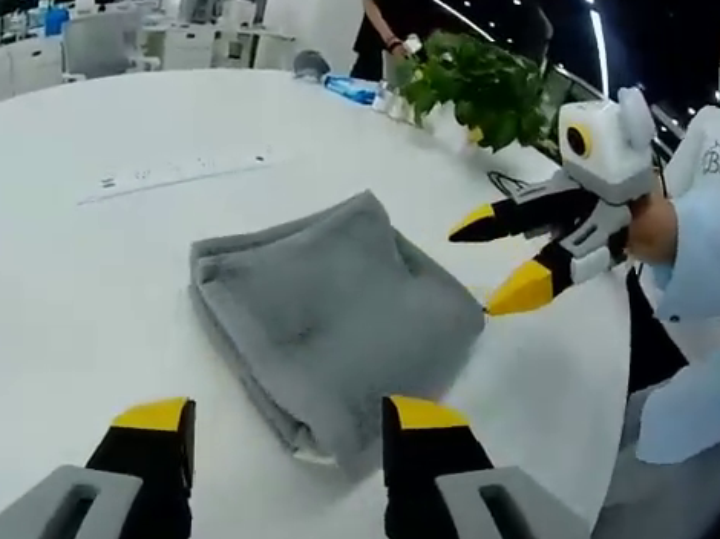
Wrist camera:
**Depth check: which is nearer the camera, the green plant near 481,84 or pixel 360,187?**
pixel 360,187

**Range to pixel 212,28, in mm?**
1822 millimetres

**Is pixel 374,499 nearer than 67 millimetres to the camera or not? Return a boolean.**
false

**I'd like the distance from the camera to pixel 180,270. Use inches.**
9.1 inches

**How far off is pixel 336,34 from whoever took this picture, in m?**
2.459 metres

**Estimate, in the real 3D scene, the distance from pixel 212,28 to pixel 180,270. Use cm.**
264.5 centimetres

